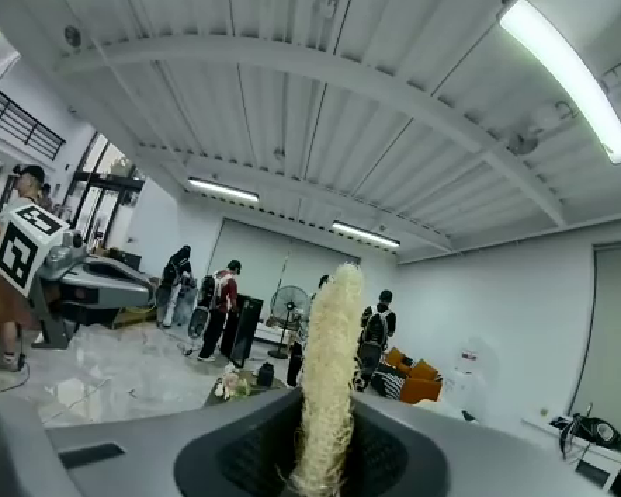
Q: Depth estimate for the spot at pixel x=514, y=347, please. Tell me briefly.
A: The spot at pixel x=514, y=347 lies at roughly 1.73 m from the camera.
Q: Determine whether the spot at pixel x=328, y=173 is located at a distance greater than 1.5 m from the camera. Reply YES or NO.
A: YES.
Q: Please tell me the depth of the spot at pixel x=274, y=250 as seen from the camera. Tell me briefly.
A: The spot at pixel x=274, y=250 has a depth from the camera of 5.27 m.
Q: If I'm looking through this camera, how far away is the spot at pixel x=173, y=369? Tell me briefly.
A: Relative to the camera, the spot at pixel x=173, y=369 sits at a depth of 2.15 m.
Q: The spot at pixel x=440, y=322 is how far from the camera? Tell me briefly.
A: In this image, the depth of the spot at pixel x=440, y=322 is roughly 3.18 m.
